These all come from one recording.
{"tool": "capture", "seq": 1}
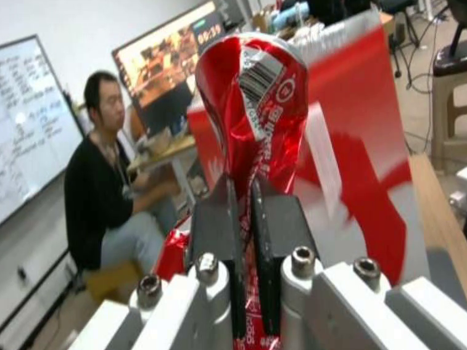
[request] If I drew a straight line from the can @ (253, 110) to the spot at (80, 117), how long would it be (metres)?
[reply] 3.03
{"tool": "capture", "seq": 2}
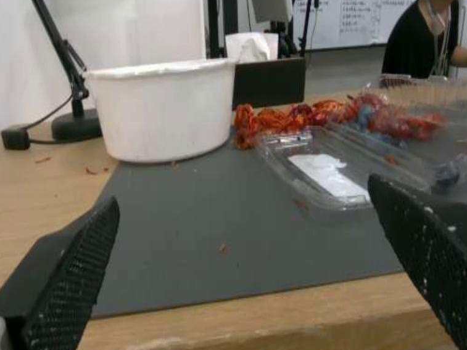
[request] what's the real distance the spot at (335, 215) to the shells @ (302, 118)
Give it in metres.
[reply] 0.22
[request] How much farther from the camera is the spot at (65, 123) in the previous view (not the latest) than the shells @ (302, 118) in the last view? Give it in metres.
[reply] 2.14
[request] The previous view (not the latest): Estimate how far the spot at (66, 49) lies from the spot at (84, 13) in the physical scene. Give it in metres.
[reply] 0.43
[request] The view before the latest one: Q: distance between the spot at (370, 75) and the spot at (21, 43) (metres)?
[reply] 2.85
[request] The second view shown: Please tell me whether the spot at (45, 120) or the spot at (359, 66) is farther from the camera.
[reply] spot at (359, 66)
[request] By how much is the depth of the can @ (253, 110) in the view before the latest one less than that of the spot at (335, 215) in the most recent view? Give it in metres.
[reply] 0.13
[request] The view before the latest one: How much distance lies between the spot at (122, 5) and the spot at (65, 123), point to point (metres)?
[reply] 1.47
